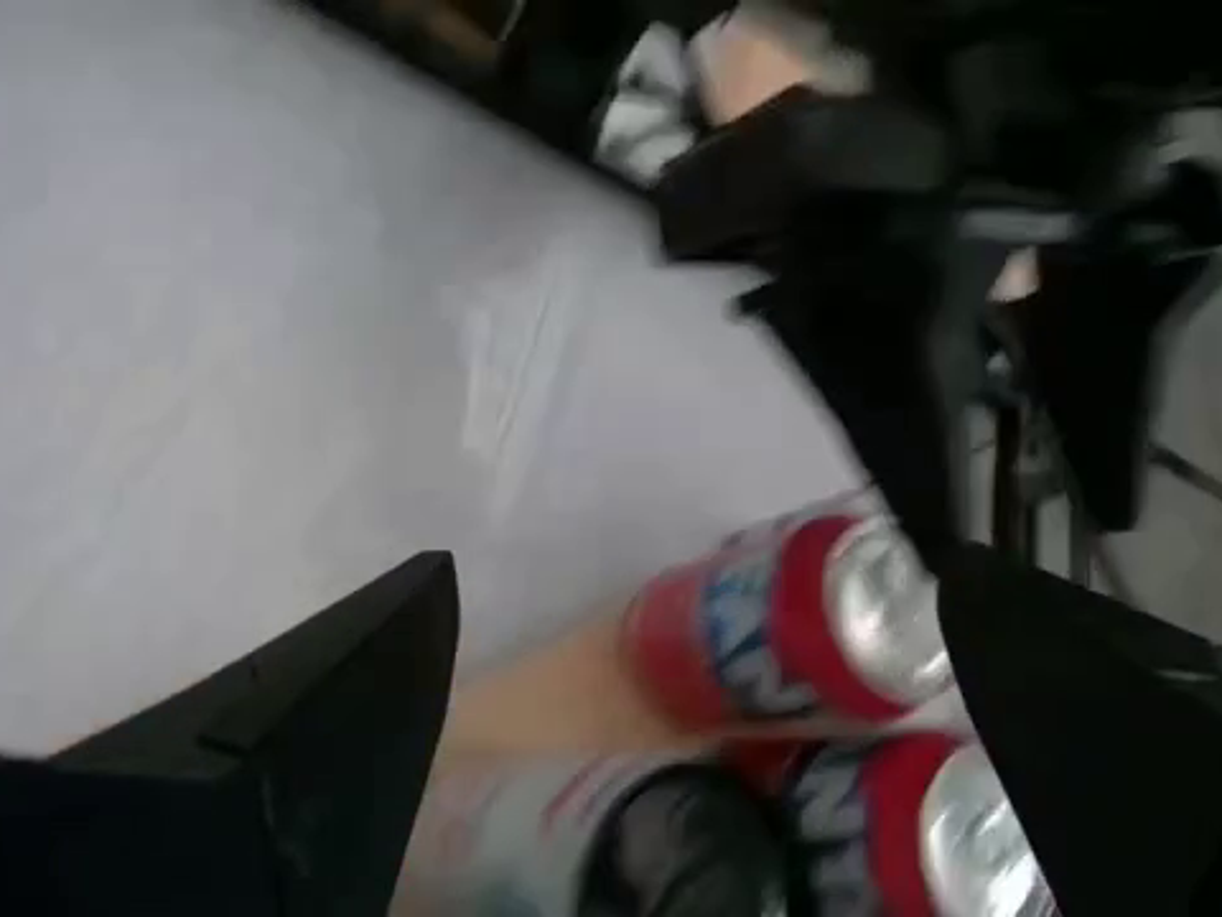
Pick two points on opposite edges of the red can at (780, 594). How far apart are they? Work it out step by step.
Physical span: about 5.9 cm
Endpoints: (771, 524), (797, 716)
Span in the image = sqrt((797 - 771)^2 + (716 - 524)^2) = 194 px
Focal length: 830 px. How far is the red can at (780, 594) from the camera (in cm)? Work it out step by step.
Distance from the camera = focal length * physical span / span in the image = 830 * 5.9 / 194 = 25.2 cm
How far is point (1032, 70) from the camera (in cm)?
17.7
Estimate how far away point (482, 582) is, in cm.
35.5
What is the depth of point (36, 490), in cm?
29.1
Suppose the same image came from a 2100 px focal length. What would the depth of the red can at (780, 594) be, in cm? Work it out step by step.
Distance from the camera = focal length * physical span / span in the image = 2100 * 5.9 / 194 = 63.9 cm
